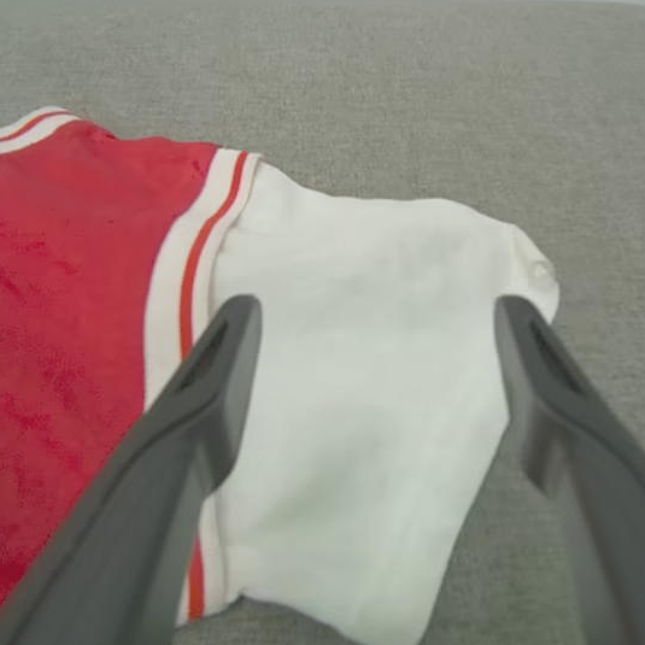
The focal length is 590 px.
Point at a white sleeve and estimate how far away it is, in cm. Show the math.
Location: (376, 277)
Endpoints: (284, 605), (412, 201)
Size in pixels = sqrt((412 - 284)^2 + (605 - 201)^2) = 424 px
Physical size: about 13.1 cm
Depth = focal length * physical size / size in pixels = 590 * 13.1 / 424 = 18.2 cm
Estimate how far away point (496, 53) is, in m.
0.31
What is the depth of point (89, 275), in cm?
18.5
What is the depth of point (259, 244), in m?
0.20
